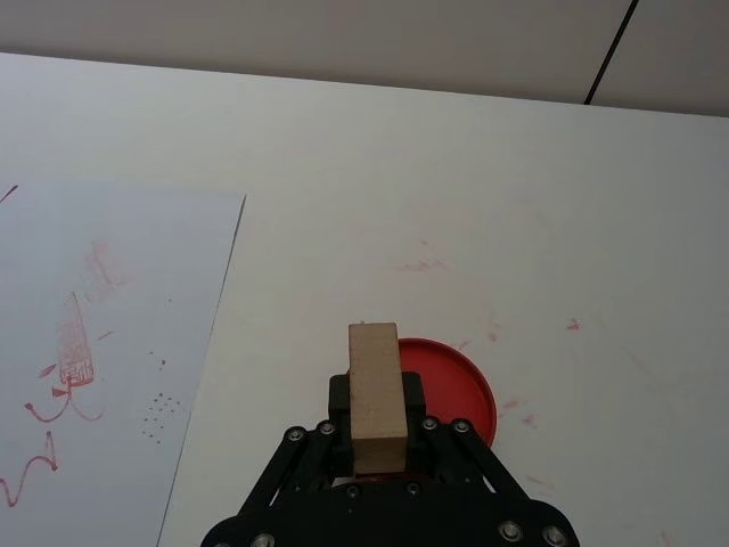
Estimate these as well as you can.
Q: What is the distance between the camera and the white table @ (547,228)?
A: 257 mm
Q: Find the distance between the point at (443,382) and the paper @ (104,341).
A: 151 mm
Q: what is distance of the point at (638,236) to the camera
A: 261 mm
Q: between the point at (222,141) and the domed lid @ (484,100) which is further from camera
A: Domed lid not visible
